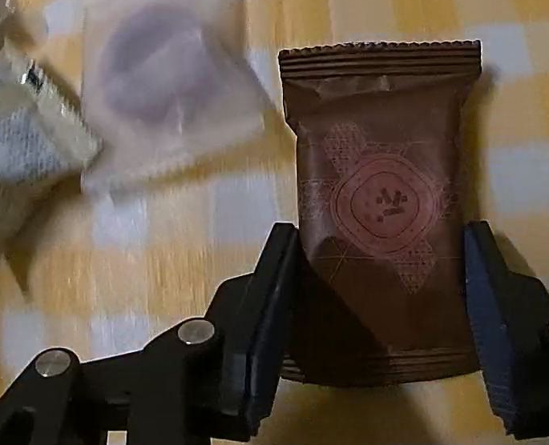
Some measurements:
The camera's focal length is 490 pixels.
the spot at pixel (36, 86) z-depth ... 13 centimetres
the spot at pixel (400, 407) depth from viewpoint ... 11 centimetres
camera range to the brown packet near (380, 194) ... 11 centimetres
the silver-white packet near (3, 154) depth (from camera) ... 13 centimetres
